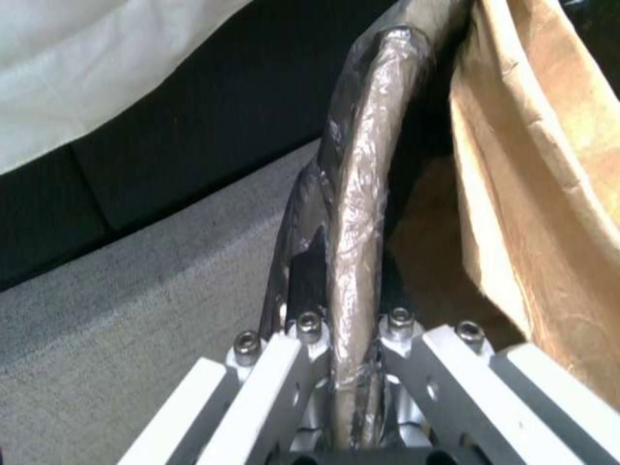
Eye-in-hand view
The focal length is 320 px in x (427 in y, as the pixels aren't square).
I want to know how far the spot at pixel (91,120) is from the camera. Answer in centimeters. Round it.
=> Around 15cm
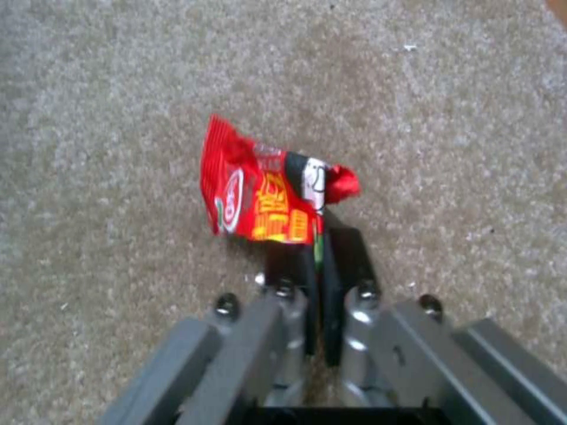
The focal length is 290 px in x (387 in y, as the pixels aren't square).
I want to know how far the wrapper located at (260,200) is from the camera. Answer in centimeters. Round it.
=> Around 11cm
